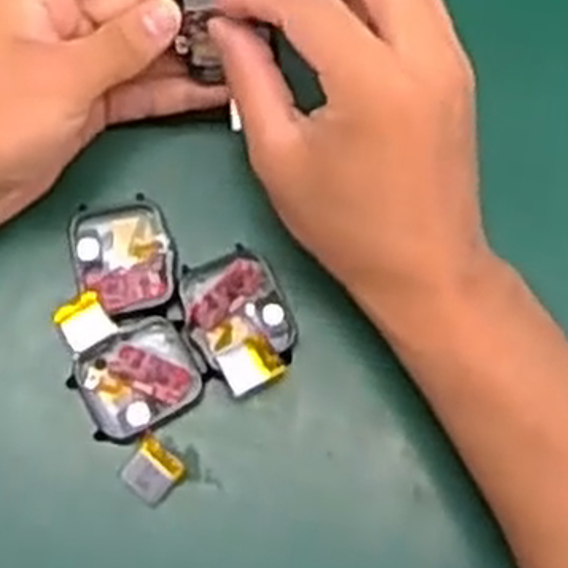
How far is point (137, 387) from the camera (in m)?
0.460
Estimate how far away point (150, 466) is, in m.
0.448
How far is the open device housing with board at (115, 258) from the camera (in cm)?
47.7
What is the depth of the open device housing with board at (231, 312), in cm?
47.0
